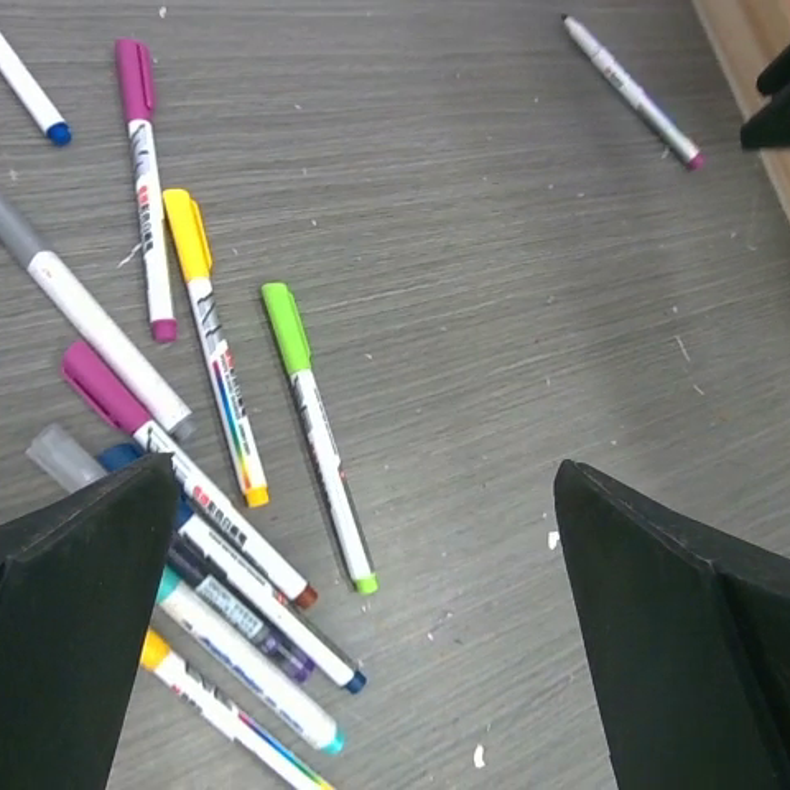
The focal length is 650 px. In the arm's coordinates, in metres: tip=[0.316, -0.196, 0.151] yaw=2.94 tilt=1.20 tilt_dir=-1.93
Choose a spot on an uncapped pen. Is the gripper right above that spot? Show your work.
Uncapped pen: pixel (636, 91)
Where the gripper would land: (251, 521)
Offset right in the picture: about 0.232 m
Offset up in the picture: about 0.284 m
Picture right, in the arm's axes = (cos(yaw), sin(yaw)) = (cos(2.94), sin(2.94)) = (-0.980, 0.200)
Picture up, in the arm's axes = (-sin(yaw), cos(yaw)) = (-0.200, -0.980)
Move = offset right * picture right + offset up * picture up = 0.232 * (-0.980, 0.200) + 0.284 * (-0.200, -0.980) = (-0.284, -0.232) m
New position = tip + move = (0.316, -0.196) + (-0.284, -0.232) = (0.032, -0.428) m
Distance to move = sqrt((-0.284)^2 + (-0.232)^2) = 0.367 m
Lined up (within 0.02 m)? 0.367 >= 0.02, so no
